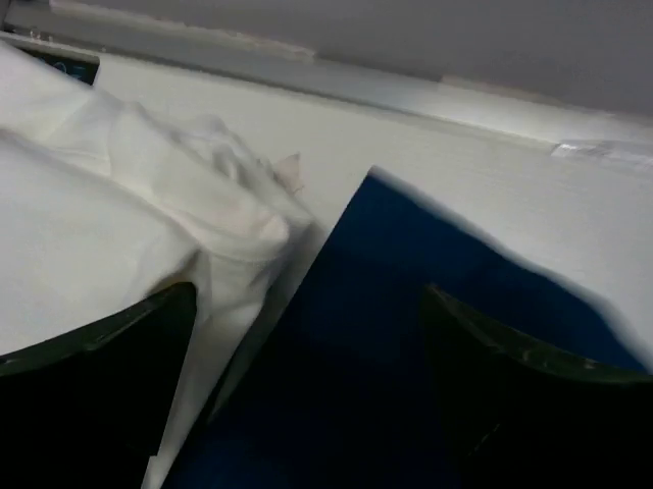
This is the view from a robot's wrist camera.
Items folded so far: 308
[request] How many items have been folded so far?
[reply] 308 items
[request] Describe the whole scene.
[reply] A rumpled white cloth lies on the left of a pale surface, with a flat dark blue item beside it. Two black gripper fingers reach in from the lower left and lower right. A grey area runs along the top, and there is a piece of clear tape near the right edge.
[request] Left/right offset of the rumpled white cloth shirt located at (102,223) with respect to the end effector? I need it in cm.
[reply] left 8.3 cm
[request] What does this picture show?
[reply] It shows a robot's-eye view of a crumpled white cloth next to a dark blue item on a pale surface.
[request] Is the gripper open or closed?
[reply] The gripper is open.
